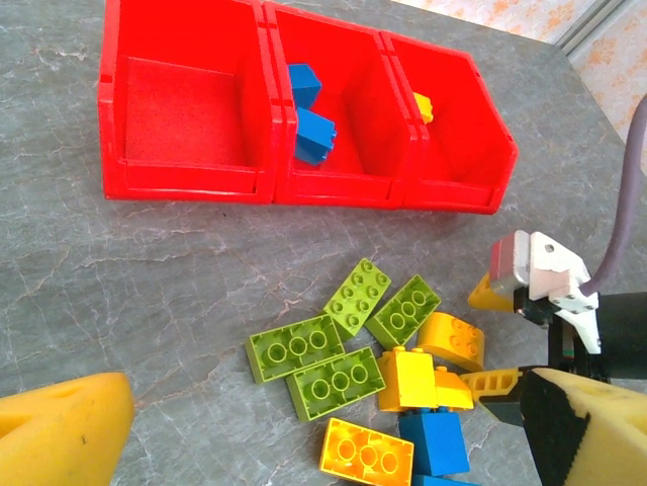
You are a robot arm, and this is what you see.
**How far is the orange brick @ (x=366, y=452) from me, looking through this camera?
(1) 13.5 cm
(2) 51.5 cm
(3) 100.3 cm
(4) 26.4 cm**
(4)

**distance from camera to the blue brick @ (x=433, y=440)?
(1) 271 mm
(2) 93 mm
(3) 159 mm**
(1)

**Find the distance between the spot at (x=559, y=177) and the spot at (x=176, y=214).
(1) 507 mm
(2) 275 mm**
(1)

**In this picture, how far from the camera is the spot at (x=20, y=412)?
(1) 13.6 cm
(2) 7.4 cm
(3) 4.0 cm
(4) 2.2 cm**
(2)

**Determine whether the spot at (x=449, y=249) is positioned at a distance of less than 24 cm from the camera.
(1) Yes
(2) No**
(2)

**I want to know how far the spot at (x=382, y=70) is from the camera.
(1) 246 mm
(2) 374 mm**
(2)

